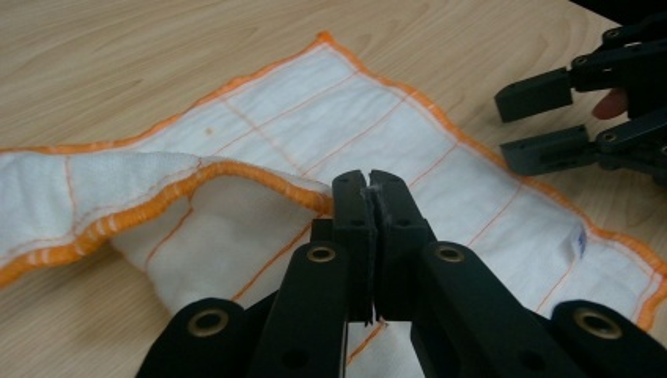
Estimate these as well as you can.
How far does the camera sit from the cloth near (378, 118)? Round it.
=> 23 cm
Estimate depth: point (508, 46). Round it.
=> 29 cm
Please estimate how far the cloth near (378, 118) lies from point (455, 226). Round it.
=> 9 cm
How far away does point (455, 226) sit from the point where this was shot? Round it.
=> 19 cm
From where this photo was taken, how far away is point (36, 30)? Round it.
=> 25 cm
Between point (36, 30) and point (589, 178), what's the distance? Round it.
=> 39 cm
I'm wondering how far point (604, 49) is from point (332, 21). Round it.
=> 19 cm
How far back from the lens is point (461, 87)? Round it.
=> 25 cm
